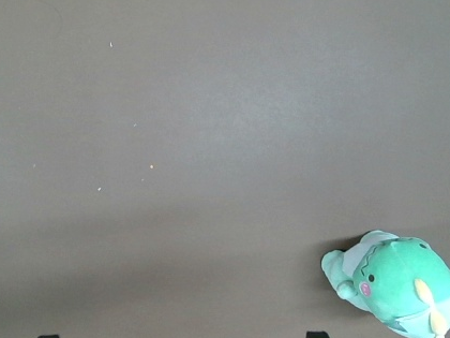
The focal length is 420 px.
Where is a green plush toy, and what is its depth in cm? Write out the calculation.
Position in the image: (391, 276)
Opposite edges: (374, 315), (422, 239)
Apparent size = sqrt((422 - 374)**2 + (315 - 239)**2) = 90 px
Physical size ~ 9.8 cm
Distance from the camera = focal length * physical size / apparent size = 420 * 9.8 / 90 = 45.7 cm
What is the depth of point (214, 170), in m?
0.593
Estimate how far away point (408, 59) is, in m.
0.580
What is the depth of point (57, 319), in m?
0.607
